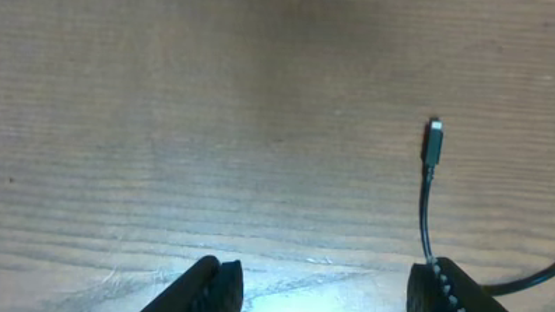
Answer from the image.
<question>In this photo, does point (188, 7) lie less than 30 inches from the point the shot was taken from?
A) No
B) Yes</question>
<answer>B</answer>
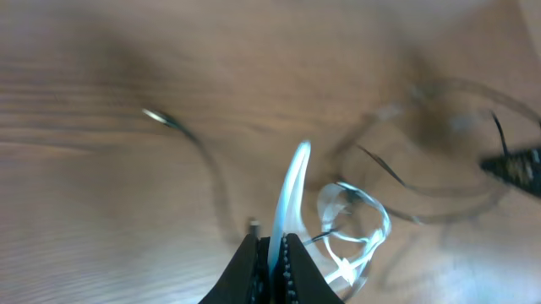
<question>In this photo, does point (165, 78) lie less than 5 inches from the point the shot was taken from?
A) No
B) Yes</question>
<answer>A</answer>
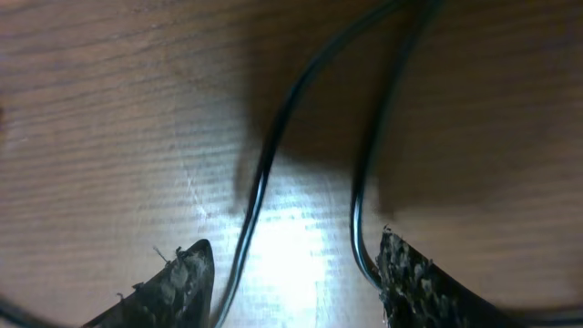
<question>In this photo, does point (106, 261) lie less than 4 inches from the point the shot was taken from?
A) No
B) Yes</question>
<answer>A</answer>
